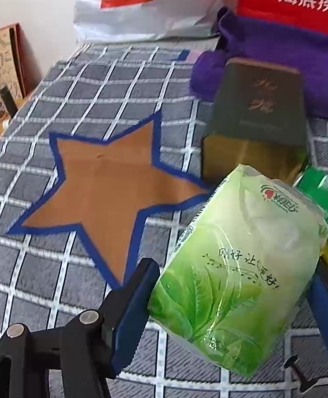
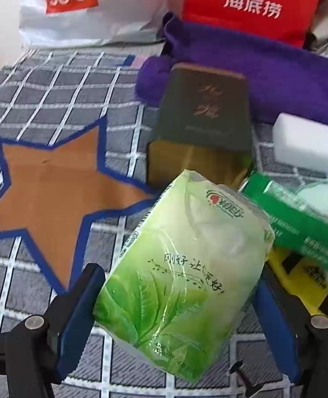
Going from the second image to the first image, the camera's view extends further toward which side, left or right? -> left
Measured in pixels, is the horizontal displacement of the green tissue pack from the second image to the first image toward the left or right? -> right
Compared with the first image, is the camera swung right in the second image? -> yes
